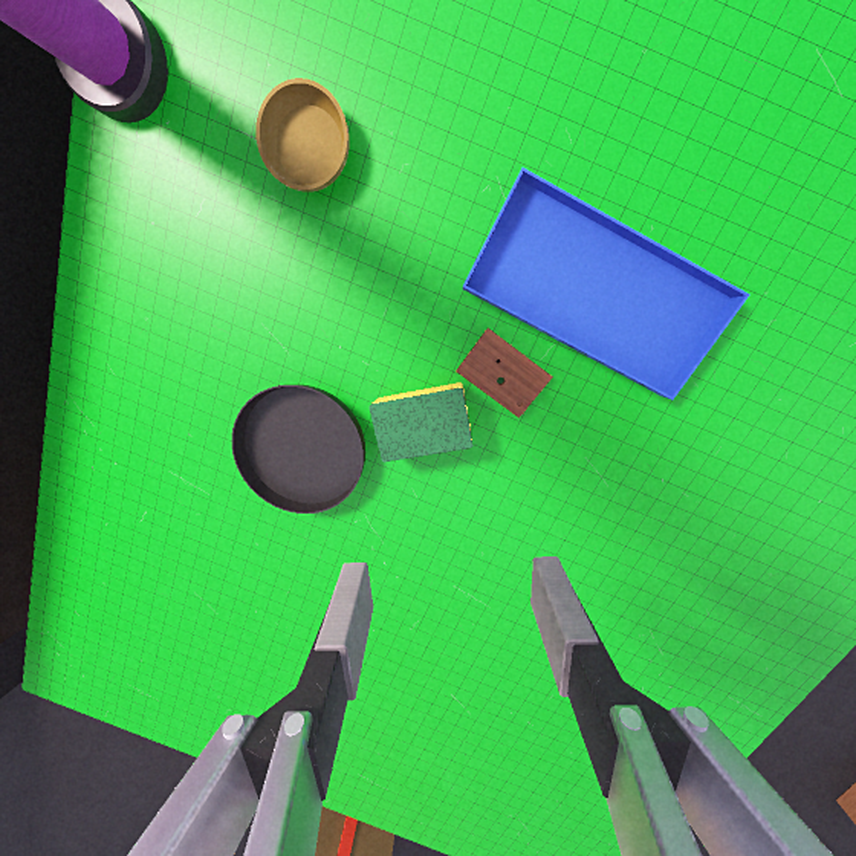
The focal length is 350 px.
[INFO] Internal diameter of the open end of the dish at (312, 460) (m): 0.139 m
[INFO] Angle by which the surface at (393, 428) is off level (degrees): 0°
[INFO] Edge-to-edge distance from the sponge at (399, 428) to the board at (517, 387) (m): 0.006 m
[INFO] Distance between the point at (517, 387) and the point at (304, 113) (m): 0.307 m
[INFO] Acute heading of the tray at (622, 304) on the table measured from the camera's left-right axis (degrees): 27°
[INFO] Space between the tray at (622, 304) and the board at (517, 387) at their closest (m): 0.020 m
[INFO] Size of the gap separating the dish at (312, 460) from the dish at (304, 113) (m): 0.173 m
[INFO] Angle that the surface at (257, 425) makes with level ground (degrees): 0°
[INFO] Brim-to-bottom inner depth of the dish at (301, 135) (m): 0.016 m
